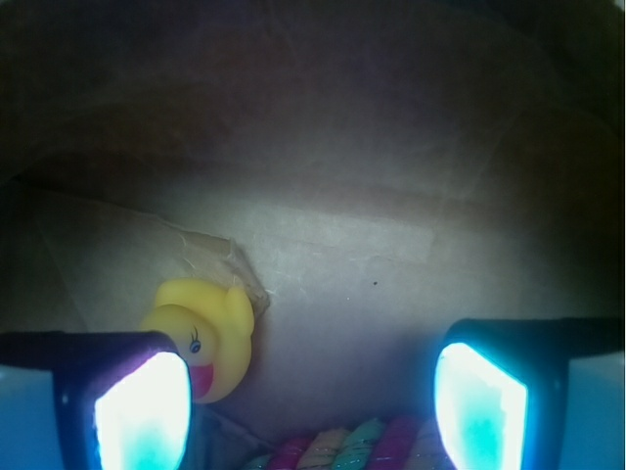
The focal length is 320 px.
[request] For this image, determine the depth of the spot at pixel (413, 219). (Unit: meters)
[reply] Approximately 0.100 meters.
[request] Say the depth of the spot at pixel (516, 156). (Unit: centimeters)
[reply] Looks like 8.4 centimeters.
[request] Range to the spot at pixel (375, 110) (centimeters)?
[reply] 8.3 centimeters or so.
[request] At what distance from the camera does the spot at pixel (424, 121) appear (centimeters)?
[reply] The spot at pixel (424, 121) sits about 8.4 centimeters away.
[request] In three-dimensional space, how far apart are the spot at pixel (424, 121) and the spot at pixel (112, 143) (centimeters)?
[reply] About 9.2 centimeters.
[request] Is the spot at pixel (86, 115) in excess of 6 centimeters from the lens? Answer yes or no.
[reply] Yes
